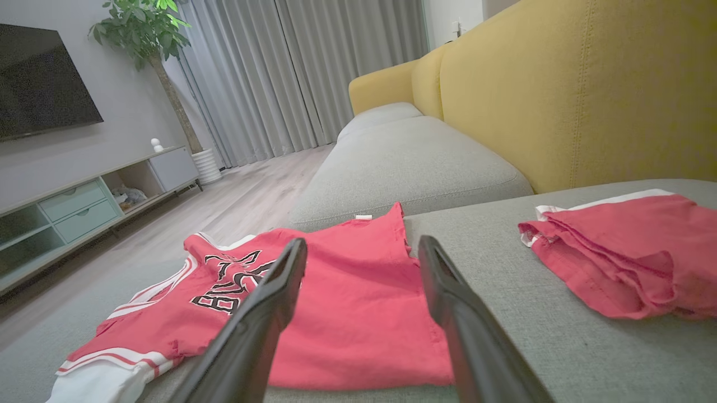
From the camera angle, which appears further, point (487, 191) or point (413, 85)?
point (413, 85)

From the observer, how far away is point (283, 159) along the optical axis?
3476mm

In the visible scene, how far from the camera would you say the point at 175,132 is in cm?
310.6

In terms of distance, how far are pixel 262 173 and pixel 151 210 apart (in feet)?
3.76

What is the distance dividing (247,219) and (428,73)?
1417 mm

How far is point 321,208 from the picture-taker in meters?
0.63

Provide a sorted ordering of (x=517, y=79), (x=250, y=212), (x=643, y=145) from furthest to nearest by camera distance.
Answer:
(x=250, y=212) → (x=517, y=79) → (x=643, y=145)

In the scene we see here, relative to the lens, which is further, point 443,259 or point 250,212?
point 250,212

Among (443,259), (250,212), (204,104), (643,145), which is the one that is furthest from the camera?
(204,104)

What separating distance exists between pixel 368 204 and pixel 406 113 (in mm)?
1412

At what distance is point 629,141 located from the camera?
0.44 metres

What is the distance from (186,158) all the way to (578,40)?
10.420 ft

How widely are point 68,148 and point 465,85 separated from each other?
110.69 inches

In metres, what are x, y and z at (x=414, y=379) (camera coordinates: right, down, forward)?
(0.036, 0.101, 0.178)

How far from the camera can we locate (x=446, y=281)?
8.4cm

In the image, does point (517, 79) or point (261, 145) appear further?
point (261, 145)

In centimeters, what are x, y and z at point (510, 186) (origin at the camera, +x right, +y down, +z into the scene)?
(30.9, -7.7, 56.0)

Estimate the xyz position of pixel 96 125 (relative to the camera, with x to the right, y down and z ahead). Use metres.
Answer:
(-2.232, -0.842, 2.256)

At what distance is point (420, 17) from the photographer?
121.79 inches

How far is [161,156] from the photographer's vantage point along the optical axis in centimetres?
247.9

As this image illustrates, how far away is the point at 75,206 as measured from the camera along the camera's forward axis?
5.699 ft

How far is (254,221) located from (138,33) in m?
2.44

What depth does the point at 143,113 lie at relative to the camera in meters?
2.73
